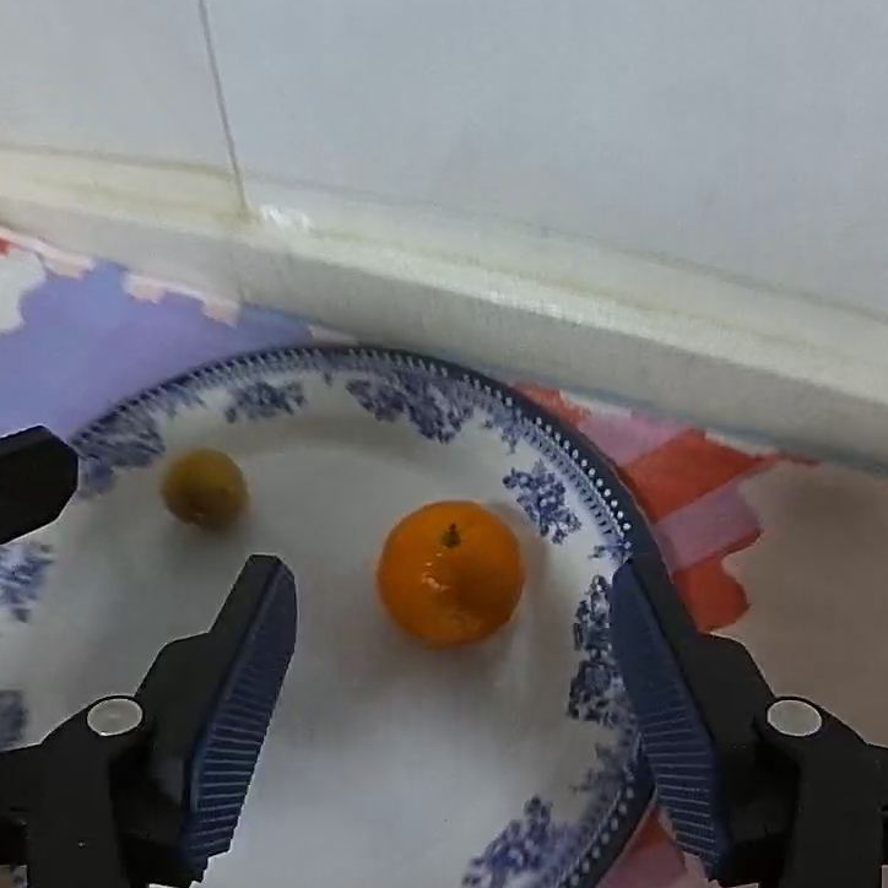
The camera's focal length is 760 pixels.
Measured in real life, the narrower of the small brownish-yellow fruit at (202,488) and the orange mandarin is the small brownish-yellow fruit.
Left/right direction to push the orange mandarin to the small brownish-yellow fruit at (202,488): left.
